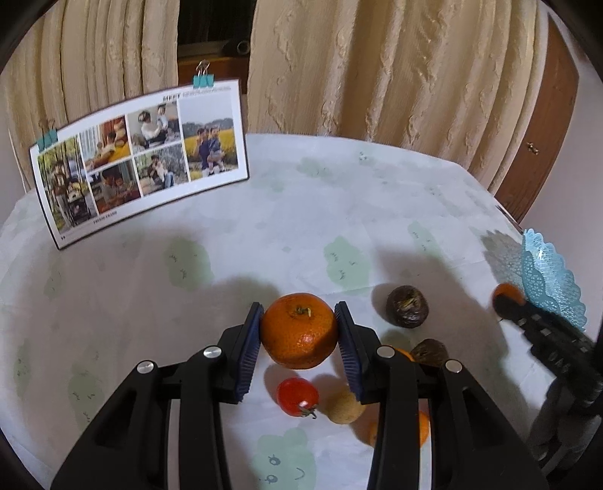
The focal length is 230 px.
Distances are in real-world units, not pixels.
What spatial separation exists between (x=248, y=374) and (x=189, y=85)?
0.295m

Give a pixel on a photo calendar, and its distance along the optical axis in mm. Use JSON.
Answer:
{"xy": [140, 158], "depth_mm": 212}

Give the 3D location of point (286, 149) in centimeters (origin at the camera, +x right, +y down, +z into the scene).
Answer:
(-2.2, -16.6, 36.7)

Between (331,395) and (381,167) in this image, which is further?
(381,167)

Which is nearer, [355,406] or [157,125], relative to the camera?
[355,406]

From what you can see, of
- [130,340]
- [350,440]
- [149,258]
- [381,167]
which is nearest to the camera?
[350,440]

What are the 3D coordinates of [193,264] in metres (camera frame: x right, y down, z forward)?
(-0.100, 0.015, 0.203)

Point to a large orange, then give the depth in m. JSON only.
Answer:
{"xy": [300, 330], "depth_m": 0.097}

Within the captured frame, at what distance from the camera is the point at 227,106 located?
0.244m

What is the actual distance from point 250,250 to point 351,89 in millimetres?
601

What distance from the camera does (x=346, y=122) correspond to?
2.033 ft

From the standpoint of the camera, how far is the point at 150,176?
0.230 meters

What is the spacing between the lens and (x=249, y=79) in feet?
1.352

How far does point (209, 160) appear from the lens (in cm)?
26.7

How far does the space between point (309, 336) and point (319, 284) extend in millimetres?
111

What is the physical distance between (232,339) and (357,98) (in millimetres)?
682

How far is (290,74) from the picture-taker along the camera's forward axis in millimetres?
471

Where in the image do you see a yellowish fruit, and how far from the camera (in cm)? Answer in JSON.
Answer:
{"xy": [344, 407], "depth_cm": 11.8}

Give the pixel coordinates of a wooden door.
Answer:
(543, 124)

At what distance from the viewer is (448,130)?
0.646 metres

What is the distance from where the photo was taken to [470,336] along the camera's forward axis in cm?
17.9

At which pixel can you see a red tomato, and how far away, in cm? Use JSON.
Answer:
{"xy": [298, 397], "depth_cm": 12.1}
